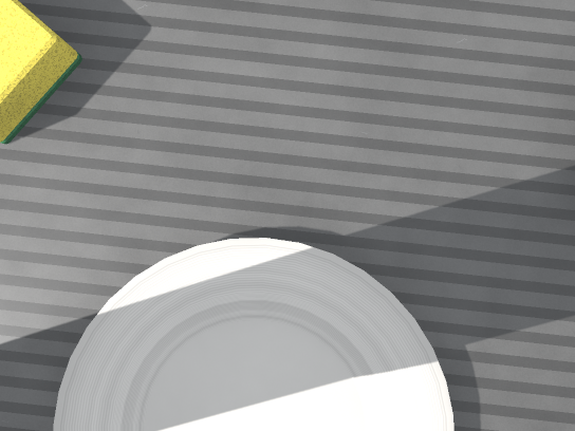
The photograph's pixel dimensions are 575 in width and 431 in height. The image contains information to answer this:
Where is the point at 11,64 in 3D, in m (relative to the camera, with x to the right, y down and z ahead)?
(-0.136, -0.074, 0.280)

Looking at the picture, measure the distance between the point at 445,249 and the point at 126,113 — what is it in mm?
192

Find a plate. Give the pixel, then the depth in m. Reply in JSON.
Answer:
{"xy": [252, 369], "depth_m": 0.308}

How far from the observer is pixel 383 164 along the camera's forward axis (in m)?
0.315

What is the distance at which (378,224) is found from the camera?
1.029 feet

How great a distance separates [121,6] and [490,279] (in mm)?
255

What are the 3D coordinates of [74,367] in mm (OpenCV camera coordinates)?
(-111, 79, 297)

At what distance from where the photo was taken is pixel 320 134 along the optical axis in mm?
316

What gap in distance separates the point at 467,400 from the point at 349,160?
0.147 metres

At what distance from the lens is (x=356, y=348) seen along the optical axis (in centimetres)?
30.3

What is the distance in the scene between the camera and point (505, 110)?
12.41 inches

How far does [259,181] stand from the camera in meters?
0.315

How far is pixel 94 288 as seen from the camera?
31.4 cm

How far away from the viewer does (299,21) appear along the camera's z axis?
318 mm

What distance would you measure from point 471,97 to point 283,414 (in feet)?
0.664
